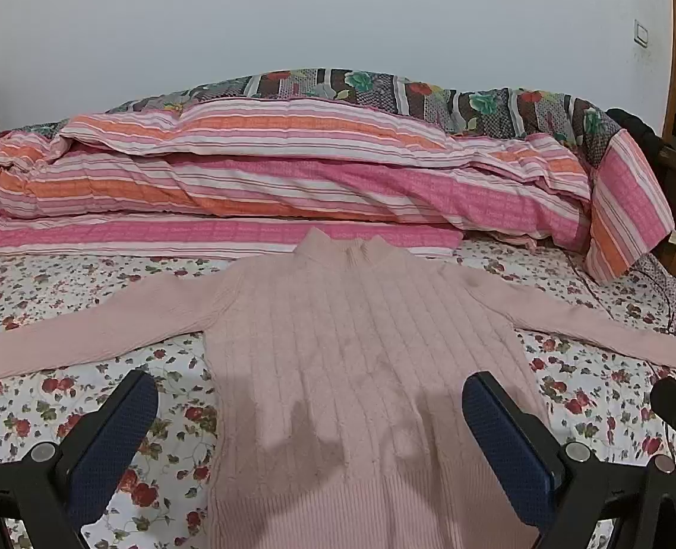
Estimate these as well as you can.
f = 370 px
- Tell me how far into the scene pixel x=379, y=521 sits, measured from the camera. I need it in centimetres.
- Around 24.1 cm.
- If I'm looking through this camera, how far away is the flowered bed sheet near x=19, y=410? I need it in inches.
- 9.7 in from the camera.
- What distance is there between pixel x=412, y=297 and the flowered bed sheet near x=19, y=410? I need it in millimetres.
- About 501 mm.
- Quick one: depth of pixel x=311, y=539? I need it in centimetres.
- It's 22.7 cm away.
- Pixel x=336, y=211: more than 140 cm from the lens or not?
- No
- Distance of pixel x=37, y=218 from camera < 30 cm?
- No
